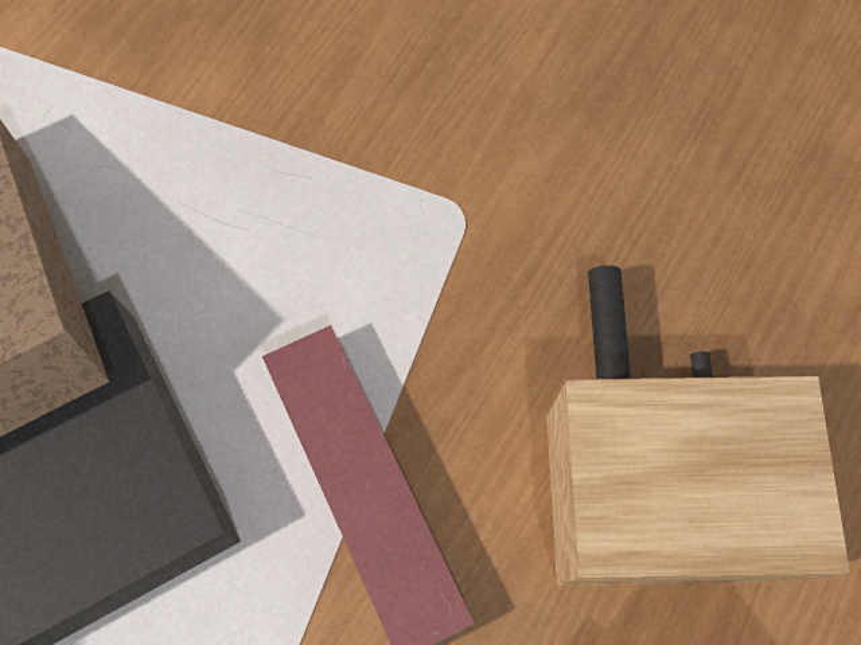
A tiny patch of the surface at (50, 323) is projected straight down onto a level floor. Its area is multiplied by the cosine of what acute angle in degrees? 19 deg
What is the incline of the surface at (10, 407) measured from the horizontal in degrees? 71 deg
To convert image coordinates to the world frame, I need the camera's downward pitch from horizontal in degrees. 71 deg
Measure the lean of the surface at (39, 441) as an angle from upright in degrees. 90 deg
